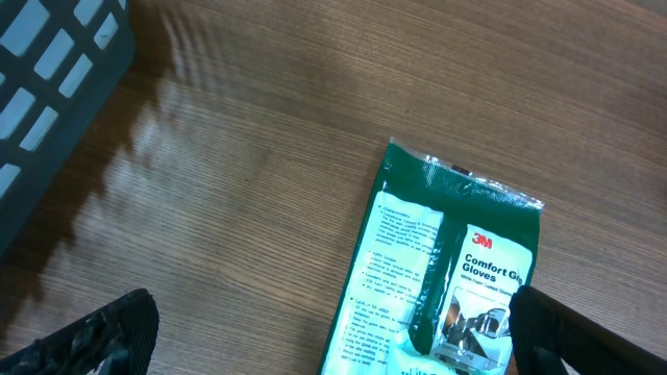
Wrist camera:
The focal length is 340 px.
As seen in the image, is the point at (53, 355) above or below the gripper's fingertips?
below
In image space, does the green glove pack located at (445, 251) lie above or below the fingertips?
above
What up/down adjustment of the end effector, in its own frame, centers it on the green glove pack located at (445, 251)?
down: 7.5 centimeters
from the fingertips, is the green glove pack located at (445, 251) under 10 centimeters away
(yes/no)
no
